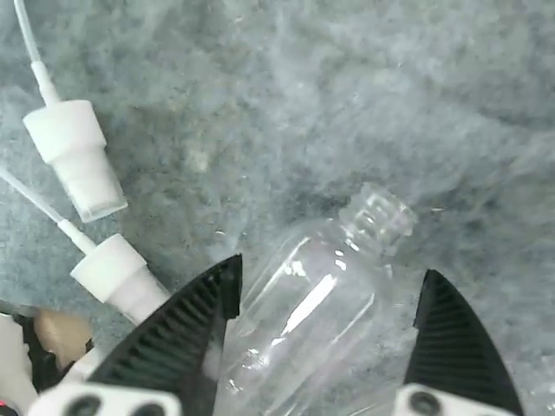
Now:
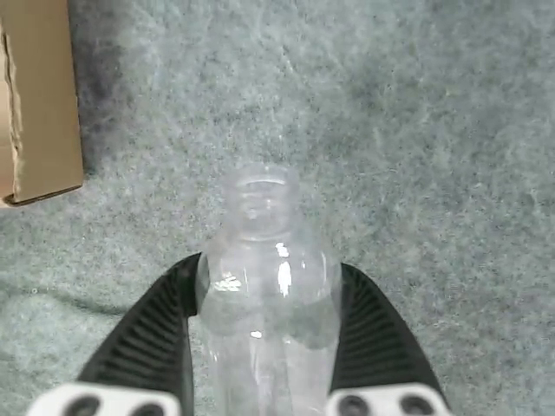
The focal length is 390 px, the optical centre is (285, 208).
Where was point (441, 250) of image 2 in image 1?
out of view
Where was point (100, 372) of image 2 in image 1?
on the gripper
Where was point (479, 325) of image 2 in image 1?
out of view
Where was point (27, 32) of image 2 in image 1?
out of view
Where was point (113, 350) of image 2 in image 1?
on the gripper
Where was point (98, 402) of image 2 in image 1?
on the gripper
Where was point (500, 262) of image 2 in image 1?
out of view
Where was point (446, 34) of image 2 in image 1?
out of view
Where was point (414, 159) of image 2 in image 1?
out of view
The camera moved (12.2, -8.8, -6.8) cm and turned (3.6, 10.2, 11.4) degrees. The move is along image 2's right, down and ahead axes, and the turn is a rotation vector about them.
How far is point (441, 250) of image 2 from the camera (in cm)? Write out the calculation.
Match in image 1: out of view, so can't triangulate
Estimated depth ≈ 19.6 cm
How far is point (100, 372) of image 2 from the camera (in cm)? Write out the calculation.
Match in image 1: it moves with the camera, so can't triangulate
Estimated depth ≈ 8.1 cm
